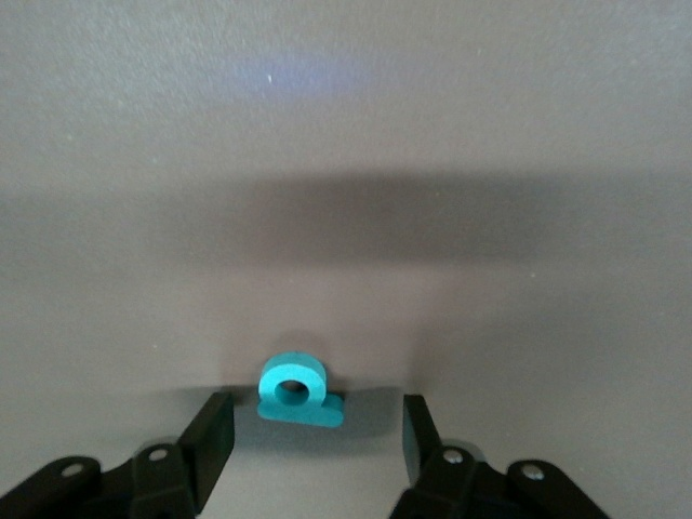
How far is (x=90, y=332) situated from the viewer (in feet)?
0.48

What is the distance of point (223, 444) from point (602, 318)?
143 millimetres

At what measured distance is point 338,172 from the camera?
0.13 m

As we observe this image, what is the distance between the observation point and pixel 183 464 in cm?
11.0

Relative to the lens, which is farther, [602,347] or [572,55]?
[602,347]

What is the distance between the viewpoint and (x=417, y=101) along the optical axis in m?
0.13

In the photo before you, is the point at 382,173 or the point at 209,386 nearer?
the point at 382,173

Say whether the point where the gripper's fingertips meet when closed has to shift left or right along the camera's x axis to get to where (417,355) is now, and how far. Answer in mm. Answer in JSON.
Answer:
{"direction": "right", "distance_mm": 36}

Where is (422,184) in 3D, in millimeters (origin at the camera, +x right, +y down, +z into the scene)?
(24, -25, 135)

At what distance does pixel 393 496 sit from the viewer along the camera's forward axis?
0.17 meters

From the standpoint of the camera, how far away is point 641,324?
0.503 feet

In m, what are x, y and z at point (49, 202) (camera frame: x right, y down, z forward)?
(-0.096, -0.019, 0.132)

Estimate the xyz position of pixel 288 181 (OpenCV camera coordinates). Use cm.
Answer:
(-1.9, -2.5, 13.3)

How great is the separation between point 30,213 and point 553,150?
0.17 metres

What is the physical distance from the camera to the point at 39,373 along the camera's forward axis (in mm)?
150

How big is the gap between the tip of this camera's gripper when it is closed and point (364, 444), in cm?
2.2

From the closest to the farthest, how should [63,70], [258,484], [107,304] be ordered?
[63,70], [107,304], [258,484]

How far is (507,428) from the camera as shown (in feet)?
0.54

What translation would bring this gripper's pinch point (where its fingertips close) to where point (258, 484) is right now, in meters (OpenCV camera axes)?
(-0.026, 0.031, 0.005)

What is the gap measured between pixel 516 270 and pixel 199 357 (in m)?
0.12

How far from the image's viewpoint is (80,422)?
15.7cm

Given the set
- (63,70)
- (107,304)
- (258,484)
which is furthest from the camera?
(258,484)

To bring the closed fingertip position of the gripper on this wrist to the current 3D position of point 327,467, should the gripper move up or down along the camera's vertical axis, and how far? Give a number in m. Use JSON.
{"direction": "down", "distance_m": 0.023}

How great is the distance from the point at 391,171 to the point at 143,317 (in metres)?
0.10

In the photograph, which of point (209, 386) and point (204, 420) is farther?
point (209, 386)

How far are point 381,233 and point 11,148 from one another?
118 mm

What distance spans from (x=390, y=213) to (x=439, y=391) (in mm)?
72
